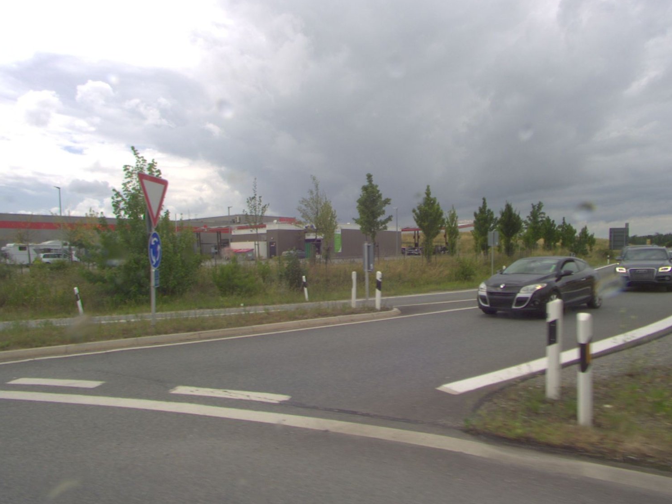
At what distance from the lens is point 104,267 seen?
2004 cm

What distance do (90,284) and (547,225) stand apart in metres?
57.4

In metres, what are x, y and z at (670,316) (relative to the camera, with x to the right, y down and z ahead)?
(7.82, 1.45, 10.12)

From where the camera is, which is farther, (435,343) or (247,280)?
(247,280)

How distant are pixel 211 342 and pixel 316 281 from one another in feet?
51.6

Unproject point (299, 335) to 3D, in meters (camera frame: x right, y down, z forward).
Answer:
(-0.72, 1.59, 8.77)

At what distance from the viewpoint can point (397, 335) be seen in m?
8.56

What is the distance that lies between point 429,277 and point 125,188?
17.6 m

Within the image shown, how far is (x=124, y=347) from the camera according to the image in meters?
7.71

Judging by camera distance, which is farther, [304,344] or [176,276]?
[176,276]

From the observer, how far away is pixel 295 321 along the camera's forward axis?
10083 mm

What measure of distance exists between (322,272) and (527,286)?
16.9 meters

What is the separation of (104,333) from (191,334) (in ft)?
5.41

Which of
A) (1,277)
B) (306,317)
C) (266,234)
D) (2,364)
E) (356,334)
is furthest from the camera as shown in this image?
(266,234)

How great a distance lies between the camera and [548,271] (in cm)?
1088

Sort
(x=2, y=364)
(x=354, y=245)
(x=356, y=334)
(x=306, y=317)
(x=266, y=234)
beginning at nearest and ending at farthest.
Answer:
(x=2, y=364), (x=356, y=334), (x=306, y=317), (x=354, y=245), (x=266, y=234)

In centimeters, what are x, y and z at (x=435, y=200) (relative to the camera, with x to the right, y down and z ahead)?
(729, -362, 3239)

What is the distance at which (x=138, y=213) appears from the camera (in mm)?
20581

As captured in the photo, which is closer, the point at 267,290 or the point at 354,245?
the point at 267,290

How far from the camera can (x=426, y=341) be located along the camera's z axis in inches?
304

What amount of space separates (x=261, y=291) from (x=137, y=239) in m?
5.94

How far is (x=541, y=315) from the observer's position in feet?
34.9

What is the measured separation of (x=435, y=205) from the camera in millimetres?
38596
